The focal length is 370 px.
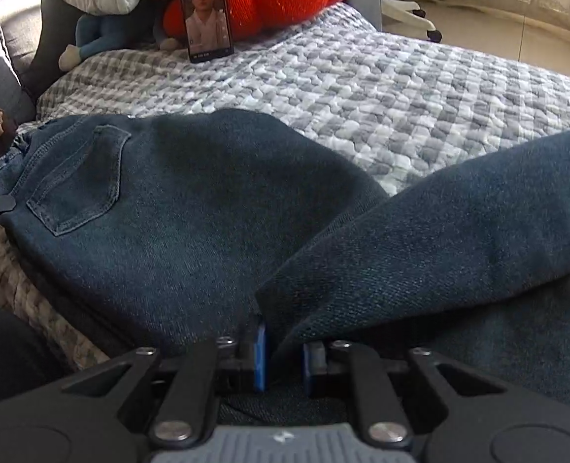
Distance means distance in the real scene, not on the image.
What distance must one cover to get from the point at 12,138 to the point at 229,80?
34.2 centimetres

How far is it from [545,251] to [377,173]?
0.144 m

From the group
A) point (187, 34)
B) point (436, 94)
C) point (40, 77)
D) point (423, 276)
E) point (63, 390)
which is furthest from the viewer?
point (40, 77)

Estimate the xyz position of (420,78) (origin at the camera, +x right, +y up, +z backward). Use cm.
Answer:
(14.7, 16.6, -35.3)

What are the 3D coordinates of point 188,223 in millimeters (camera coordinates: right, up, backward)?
(-60, 5, -222)

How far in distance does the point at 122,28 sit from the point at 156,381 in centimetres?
77.6

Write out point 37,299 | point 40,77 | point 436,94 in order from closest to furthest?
point 37,299 < point 436,94 < point 40,77

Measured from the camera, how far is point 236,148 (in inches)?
9.41

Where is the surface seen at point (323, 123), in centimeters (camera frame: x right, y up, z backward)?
(3.5, 10.0, -32.7)

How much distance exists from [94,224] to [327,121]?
0.713ft

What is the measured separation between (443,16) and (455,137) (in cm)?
167.1

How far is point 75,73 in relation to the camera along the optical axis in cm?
59.7

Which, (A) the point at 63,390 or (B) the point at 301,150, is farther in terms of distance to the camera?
(B) the point at 301,150

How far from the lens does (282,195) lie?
0.709 ft

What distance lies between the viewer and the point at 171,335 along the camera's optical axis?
0.165 meters

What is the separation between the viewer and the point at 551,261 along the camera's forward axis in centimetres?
15.1

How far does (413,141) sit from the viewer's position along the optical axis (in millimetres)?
285

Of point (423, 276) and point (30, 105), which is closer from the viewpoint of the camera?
point (423, 276)

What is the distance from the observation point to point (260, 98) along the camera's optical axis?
0.376 m

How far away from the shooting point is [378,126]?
0.306 metres

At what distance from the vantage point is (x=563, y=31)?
1.274m

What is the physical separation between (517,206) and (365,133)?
172 mm

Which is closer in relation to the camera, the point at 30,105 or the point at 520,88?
the point at 520,88
